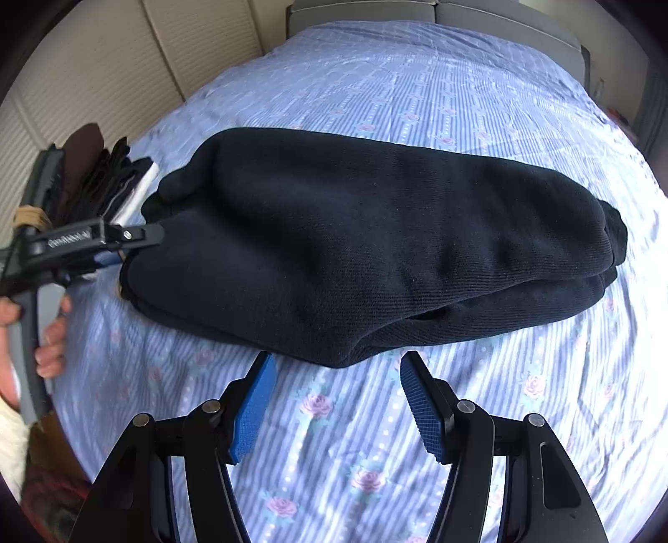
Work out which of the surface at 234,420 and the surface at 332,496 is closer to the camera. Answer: the surface at 234,420
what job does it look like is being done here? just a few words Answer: folding dark clothing
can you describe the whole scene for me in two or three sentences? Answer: a dark, folded piece of clothing is lying on a bed covered with a blue and white striped sheet with pink flowers. black gripper jaws with blue pads reach in from the bottom, and a hand holding another gripper device is on the left. a grey headboard is at the far end of the bed.
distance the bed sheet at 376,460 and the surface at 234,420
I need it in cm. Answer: 11.7 cm
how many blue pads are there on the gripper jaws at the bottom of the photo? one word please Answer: two
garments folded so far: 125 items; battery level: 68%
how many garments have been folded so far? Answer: 125 items have been folded so far.
